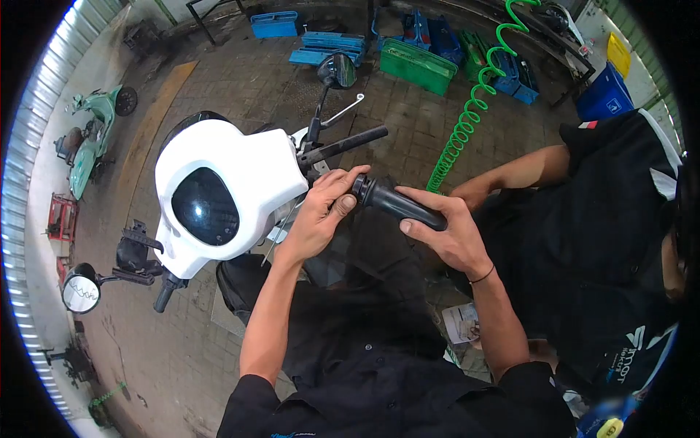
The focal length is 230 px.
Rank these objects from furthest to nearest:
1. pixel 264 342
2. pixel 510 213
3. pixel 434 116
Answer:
pixel 434 116 → pixel 510 213 → pixel 264 342

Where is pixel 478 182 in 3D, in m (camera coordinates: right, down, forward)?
(0.279, -0.073, 0.425)

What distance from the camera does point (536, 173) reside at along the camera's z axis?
349mm

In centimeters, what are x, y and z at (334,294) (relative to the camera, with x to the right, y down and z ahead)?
(-3.4, 18.2, 51.1)

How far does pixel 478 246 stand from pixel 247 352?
38.5 centimetres

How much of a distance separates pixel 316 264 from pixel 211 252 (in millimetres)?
706

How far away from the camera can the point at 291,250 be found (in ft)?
1.01

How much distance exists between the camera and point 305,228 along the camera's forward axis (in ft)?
0.97

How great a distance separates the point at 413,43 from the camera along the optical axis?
50.55 inches

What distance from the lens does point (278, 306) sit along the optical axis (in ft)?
1.04

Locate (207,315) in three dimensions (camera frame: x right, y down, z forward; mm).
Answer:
(-1039, 720, 1301)

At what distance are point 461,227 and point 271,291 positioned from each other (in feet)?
0.93

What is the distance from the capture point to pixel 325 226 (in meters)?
0.29

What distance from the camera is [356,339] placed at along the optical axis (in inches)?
16.14

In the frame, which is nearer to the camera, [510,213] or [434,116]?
[510,213]

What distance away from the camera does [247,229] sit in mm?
340

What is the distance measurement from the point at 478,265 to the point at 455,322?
19.61 inches

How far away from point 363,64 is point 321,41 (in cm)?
41.0

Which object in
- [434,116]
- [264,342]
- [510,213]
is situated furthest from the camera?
[434,116]

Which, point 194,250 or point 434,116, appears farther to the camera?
point 434,116

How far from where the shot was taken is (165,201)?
11.19 inches

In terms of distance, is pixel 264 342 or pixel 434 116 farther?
pixel 434 116

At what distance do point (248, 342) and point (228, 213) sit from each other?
0.21 meters
